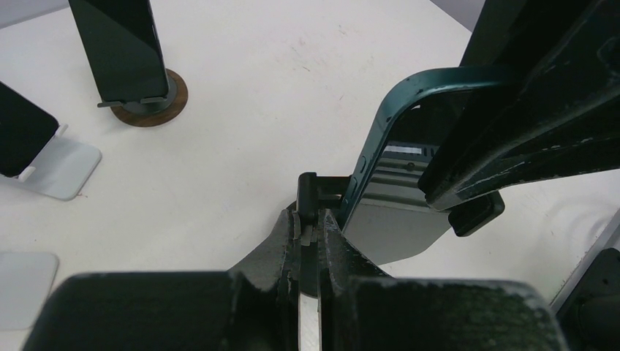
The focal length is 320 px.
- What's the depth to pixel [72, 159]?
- Roughly 347 mm
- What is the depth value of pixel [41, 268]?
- Roughly 298 mm
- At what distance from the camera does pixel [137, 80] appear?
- Roughly 334 mm
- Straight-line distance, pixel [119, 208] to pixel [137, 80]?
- Roughly 138 mm
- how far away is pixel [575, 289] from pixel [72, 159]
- Roughly 581 mm
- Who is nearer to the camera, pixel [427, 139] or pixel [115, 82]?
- Pixel [427, 139]
